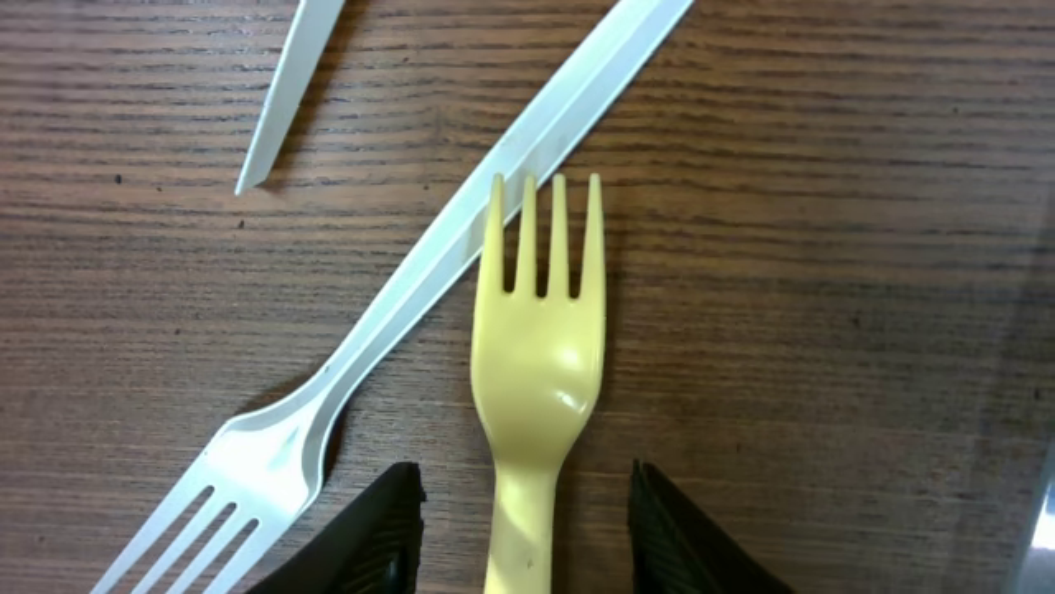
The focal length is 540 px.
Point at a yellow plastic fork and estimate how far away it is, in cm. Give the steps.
Position in the image: (536, 355)
Edge pixels: (471, 381), (600, 385)
Size in the image = sqrt((600 - 471)^2 + (385 - 381)^2) = 129 px
Real size: about 2.4 cm
Distance = focal length * real size / size in the image = 540 * 2.4 / 129 = 10.0 cm
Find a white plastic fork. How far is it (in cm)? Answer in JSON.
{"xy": [421, 273], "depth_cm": 10.6}
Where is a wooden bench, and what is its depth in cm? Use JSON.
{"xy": [858, 330], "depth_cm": 10.3}
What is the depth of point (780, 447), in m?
0.111
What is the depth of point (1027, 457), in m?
0.107
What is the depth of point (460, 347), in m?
0.111
